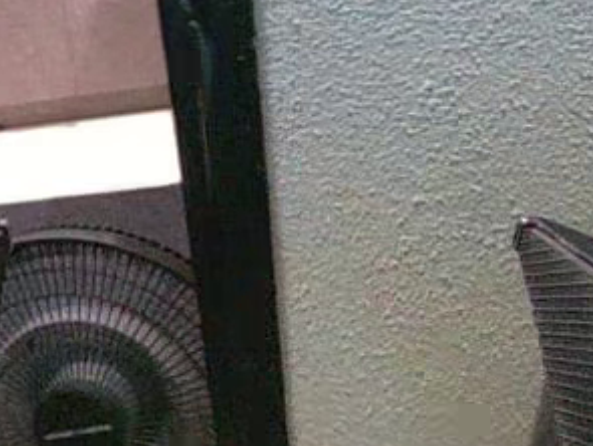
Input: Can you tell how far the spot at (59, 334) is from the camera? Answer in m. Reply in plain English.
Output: The spot at (59, 334) sits 0.670 m from the camera.
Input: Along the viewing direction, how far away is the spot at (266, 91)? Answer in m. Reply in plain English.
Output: The depth of the spot at (266, 91) is 0.328 m.
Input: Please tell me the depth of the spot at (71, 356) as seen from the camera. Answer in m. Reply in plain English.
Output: The camera sees the spot at (71, 356) at a depth of 0.675 m.
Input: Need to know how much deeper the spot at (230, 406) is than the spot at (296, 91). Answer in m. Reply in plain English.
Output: The spot at (230, 406) is more remote from the camera than the spot at (296, 91) by 0.091 m.
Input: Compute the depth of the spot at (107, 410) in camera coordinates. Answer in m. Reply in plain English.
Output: The distance between the lens and the spot at (107, 410) is 0.684 m.
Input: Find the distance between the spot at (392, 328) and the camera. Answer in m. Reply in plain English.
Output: From where the picture was taken, the spot at (392, 328) is about 0.402 m away.
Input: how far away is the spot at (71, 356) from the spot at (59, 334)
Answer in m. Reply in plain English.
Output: distance from the spot at (59, 334) to the spot at (71, 356) is roughly 0.022 m
